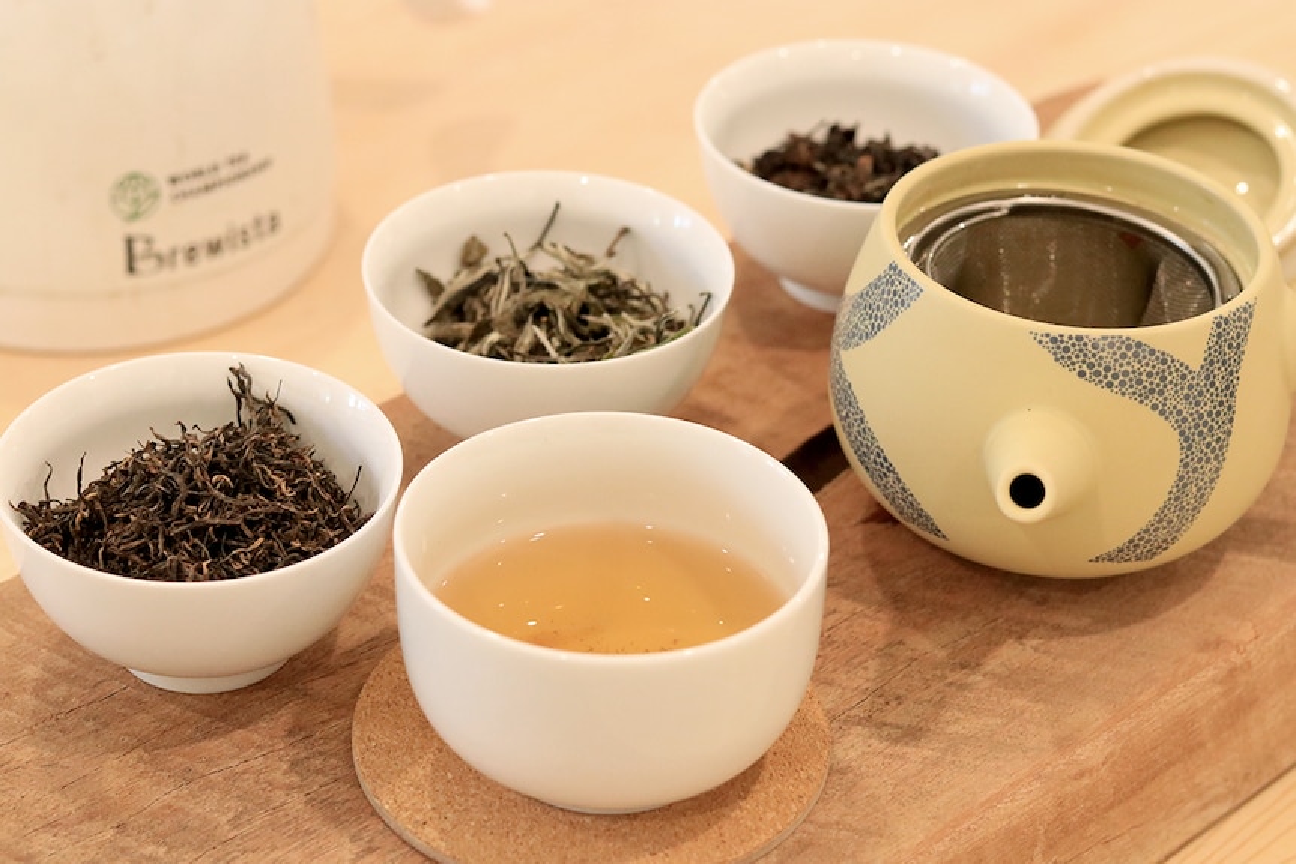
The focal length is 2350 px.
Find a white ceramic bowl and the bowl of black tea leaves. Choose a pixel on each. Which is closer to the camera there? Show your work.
White ceramic bowl: pixel (608, 694), depth ≈ 42.3 cm
Bowl of black tea leaves: pixel (835, 145), depth ≈ 63.0 cm
Comparison: 42.3 < 63.0
Closer: white ceramic bowl
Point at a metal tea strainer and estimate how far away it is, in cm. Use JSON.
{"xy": [1069, 260], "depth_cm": 52.8}
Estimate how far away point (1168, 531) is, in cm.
49.9
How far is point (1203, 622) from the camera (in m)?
0.518
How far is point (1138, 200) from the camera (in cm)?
53.2
